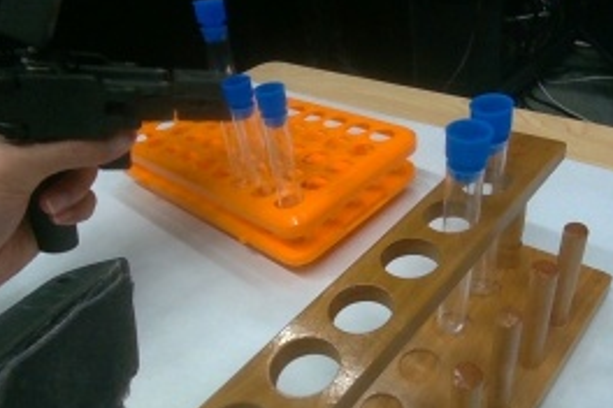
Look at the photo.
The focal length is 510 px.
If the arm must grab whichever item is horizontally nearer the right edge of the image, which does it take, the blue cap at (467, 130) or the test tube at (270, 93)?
The blue cap.
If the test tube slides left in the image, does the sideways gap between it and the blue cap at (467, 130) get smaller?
No.
